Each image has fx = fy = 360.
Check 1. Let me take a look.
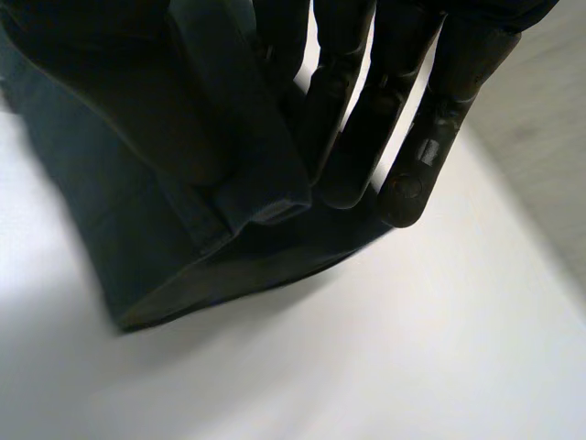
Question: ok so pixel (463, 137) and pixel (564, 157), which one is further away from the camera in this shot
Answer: Pixel (463, 137).

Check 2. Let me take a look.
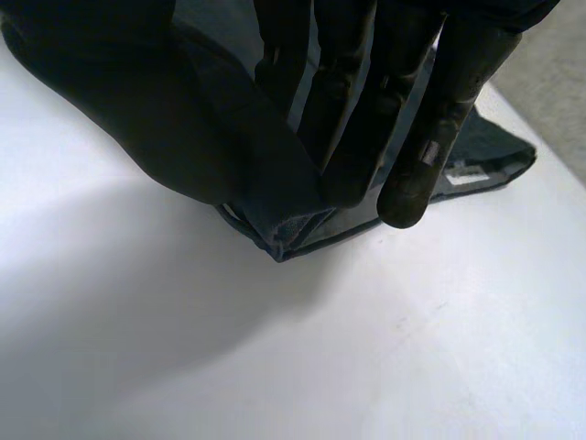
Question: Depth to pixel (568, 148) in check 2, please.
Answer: About 57.2 centimeters.

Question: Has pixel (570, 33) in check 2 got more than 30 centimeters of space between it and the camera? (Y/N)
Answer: Y.

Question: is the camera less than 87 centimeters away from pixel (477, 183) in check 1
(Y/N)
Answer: Y.

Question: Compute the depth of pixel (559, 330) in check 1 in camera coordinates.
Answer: About 51.5 centimeters.

